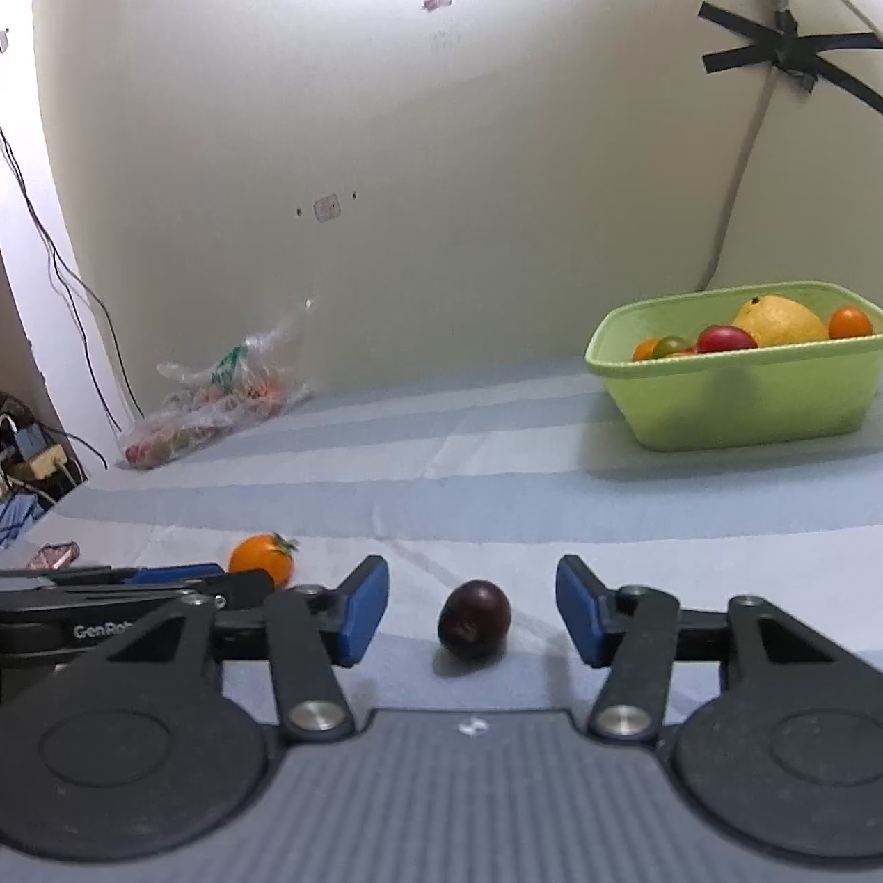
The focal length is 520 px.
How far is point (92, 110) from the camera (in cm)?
54.9
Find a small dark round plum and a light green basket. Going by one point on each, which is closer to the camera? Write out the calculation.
Small dark round plum: pixel (476, 614), depth ≈ 16.2 cm
Light green basket: pixel (797, 392), depth ≈ 20.6 cm
Depths: 16.2 < 20.6
Answer: small dark round plum
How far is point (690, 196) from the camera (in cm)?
39.4
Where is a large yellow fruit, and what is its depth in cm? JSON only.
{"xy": [774, 319], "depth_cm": 22.1}
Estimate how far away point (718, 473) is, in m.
0.224
